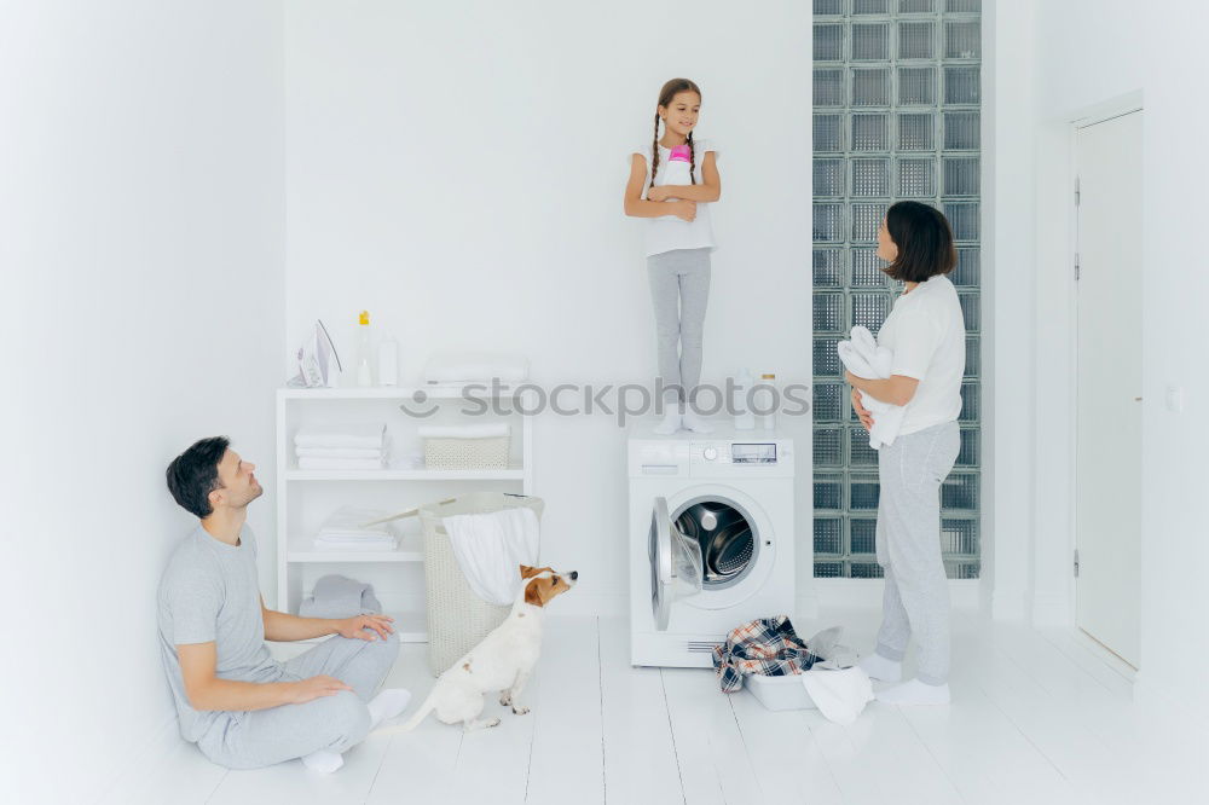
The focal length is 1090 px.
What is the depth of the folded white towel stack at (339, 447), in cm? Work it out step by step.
Opposite edges: (294, 447), (386, 447)
Real span: about 31.6 cm
Span in pixels = 386 - 294 = 92 px
Depth = focal length * real span / span in pixels = 1090 * 31.6 / 92 = 374.4 cm
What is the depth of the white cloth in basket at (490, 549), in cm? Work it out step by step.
Opposite edges: (498, 510), (498, 606)
Real span: about 28.5 cm
Span in pixels = 606 - 510 = 96 px
Depth = focal length * real span / span in pixels = 1090 * 28.5 / 96 = 323.6 cm
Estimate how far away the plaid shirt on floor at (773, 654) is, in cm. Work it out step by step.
Opposite edges: (719, 686), (821, 658)
Real span: about 30.2 cm
Span in pixels = sqrt((821 - 719)^2 + (686 - 658)^2) = 106 px
Depth = focal length * real span / span in pixels = 1090 * 30.2 / 106 = 310.5 cm
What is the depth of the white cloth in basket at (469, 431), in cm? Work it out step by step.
Opposite edges: (417, 433), (510, 429)
Real span: about 31.8 cm
Span in pixels = sqrt((510 - 417)^2 + (433 - 429)^2) = 93 px
Depth = focal length * real span / span in pixels = 1090 * 31.8 / 93 = 372.7 cm
